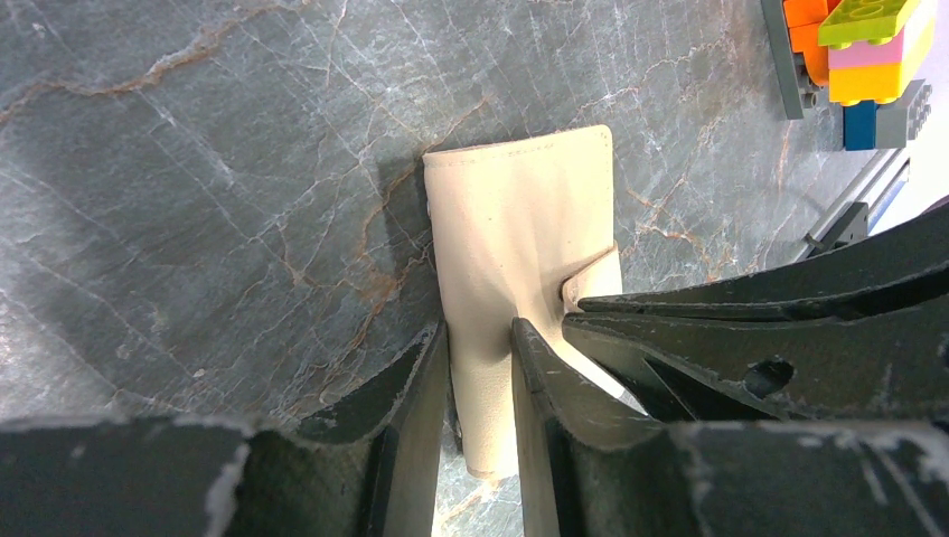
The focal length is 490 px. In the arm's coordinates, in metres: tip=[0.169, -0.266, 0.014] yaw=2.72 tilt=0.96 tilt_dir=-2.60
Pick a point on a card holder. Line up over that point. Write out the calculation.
Card holder: pixel (520, 213)
Going straight down, the gripper lands at: (475, 330)
Gap right in the picture: about 0.011 m
Gap up in the picture: about 0.037 m
Picture right, in the arm's axes = (cos(yaw), sin(yaw)) = (cos(2.72), sin(2.72)) = (-0.912, 0.409)
Picture up, in the arm's axes = (-sin(yaw), cos(yaw)) = (-0.409, -0.912)
Move = gap right * picture right + gap up * picture up = 0.011 * (-0.912, 0.409) + 0.037 * (-0.409, -0.912) = (-0.025, -0.029) m
Target = tip + move = (0.169, -0.266) + (-0.025, -0.029) = (0.144, -0.295) m
Length of the move = sqrt((-0.025)^2 + (-0.029)^2) = 0.038 m
Lined up already (within 0.02 m)? 0.038 >= 0.02, so no
